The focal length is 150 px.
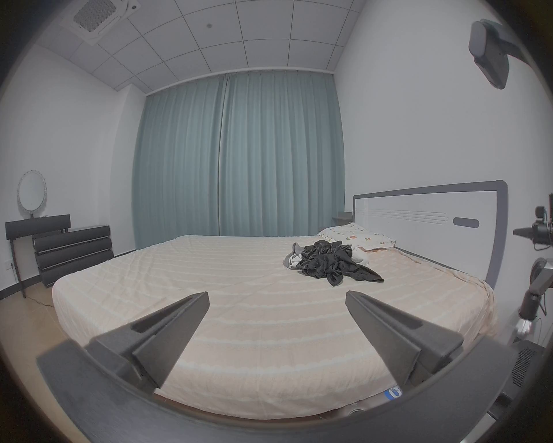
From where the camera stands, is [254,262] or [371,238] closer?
[254,262]

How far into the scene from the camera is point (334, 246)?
0.799m

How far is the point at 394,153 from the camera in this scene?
3.014 ft

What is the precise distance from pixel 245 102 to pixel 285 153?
0.999 m

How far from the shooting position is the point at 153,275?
22.88 inches

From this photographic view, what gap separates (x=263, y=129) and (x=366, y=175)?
1.428 m

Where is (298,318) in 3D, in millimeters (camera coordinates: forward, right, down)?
(393, 68, 288)

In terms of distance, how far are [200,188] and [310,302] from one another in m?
1.987

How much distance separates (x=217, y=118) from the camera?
1804 millimetres

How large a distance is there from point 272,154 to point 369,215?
1372mm

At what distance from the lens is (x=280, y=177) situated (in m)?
1.899

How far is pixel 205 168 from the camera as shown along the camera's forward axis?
187.7cm

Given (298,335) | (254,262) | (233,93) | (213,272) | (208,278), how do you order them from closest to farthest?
(298,335) < (208,278) < (213,272) < (254,262) < (233,93)

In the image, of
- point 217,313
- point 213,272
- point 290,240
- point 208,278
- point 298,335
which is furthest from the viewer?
point 290,240

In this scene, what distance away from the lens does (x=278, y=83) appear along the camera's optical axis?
175.5cm

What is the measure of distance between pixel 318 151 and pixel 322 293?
73.59 inches

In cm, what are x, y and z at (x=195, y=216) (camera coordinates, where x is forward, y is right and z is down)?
(194.4, -111.3, -7.5)

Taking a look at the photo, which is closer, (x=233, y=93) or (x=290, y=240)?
(x=290, y=240)

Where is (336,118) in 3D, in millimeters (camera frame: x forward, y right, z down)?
(1813, 881, -1490)

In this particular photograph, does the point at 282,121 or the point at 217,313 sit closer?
the point at 217,313

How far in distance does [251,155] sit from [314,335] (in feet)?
6.485

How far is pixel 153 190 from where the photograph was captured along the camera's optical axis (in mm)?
1910

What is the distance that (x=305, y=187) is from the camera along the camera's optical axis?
6.283 feet
